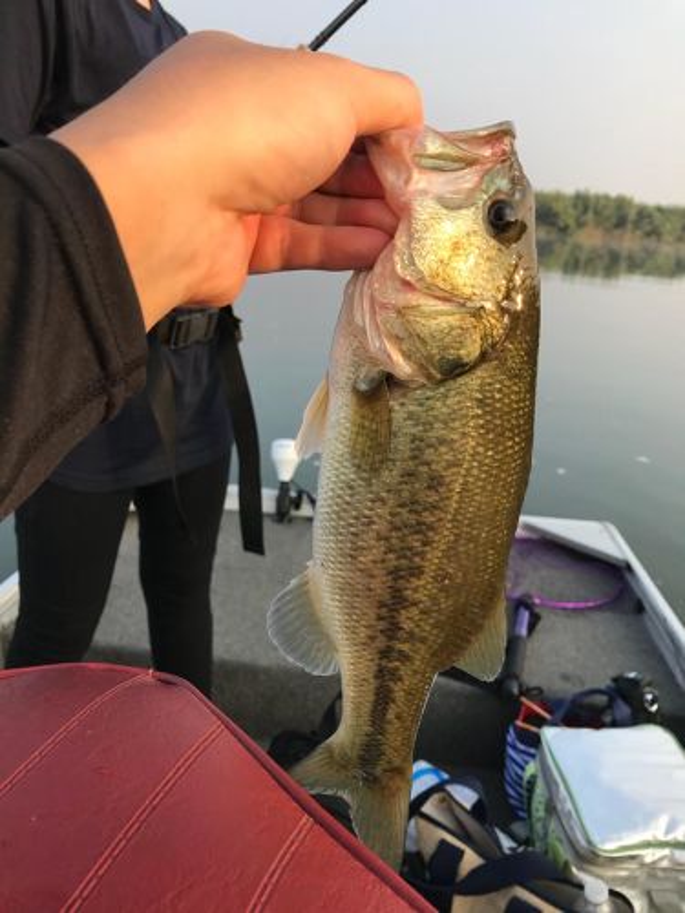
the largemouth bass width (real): 9.9 centimeters
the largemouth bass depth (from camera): 50.4 centimeters
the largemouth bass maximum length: 31.0 centimeters
